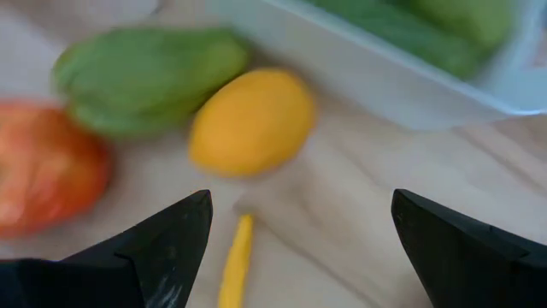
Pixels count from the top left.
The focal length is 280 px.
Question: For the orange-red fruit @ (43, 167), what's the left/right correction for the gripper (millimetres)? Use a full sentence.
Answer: For the fingers to line up with the orange-red fruit @ (43, 167), the hand should shift 127 millimetres left.

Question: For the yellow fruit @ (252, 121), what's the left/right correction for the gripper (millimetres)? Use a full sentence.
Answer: The horizontal offset in the image from the tool tip to the yellow fruit @ (252, 121) is 24 millimetres left.

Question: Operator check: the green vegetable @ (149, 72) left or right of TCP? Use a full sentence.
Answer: Relative to the end effector, the green vegetable @ (149, 72) falls on the left.

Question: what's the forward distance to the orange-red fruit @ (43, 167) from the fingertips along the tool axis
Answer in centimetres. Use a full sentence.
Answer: The forward offset of the orange-red fruit @ (43, 167) from the gripper's fingertips along the tool axis is 2.9 centimetres.

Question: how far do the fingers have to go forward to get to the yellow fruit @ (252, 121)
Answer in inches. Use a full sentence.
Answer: The fingertips would draw even with the yellow fruit @ (252, 121) after a forward move of 1.8 inches.

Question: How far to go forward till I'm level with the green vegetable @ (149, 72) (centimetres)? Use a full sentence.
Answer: The gripper's remaining advance to be level with the green vegetable @ (149, 72) is 4.7 centimetres.

